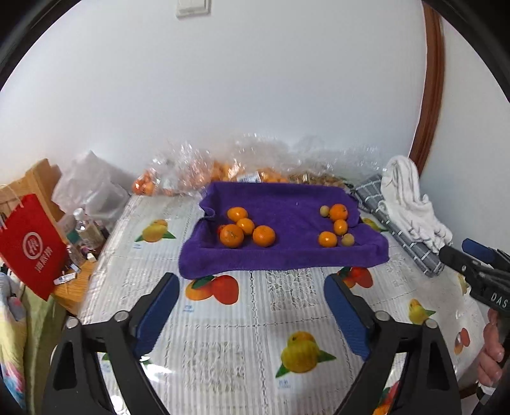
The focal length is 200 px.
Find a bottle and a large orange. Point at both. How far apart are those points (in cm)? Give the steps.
Bottle: pixel (91, 235), depth: about 38.0 cm
Large orange: pixel (231, 235), depth: about 32.5 cm
Gap in the image plane: about 38.1 cm
Depth gap = 38.0 - 32.5 = 5.5 cm
Straight-line distance = sqrt(gap in the image plane^2 + depth gap^2) = sqrt(38.1^2 + 5.5^2) = 38.5 cm
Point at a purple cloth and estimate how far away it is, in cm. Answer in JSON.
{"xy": [287, 208], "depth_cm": 43.8}
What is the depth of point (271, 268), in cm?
31.4
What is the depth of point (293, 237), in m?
0.370
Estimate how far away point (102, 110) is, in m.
0.399
